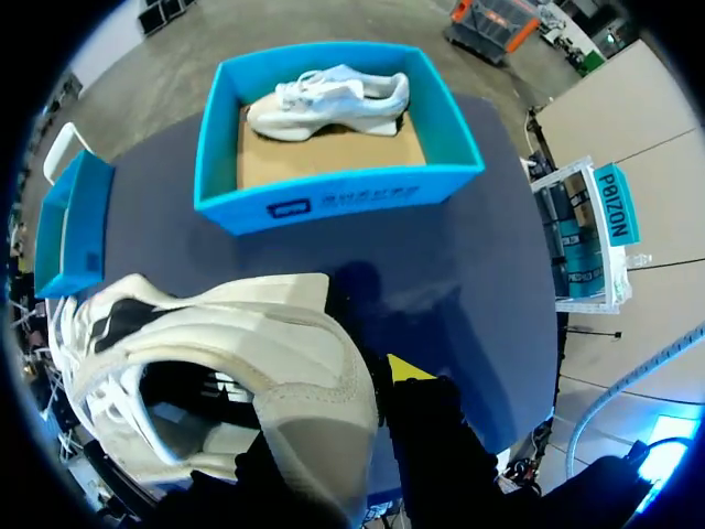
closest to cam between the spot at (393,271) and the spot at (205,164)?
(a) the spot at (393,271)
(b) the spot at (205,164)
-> (b) the spot at (205,164)
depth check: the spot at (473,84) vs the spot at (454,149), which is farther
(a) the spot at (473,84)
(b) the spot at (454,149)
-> (a) the spot at (473,84)
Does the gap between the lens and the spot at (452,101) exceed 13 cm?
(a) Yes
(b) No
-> (a) Yes
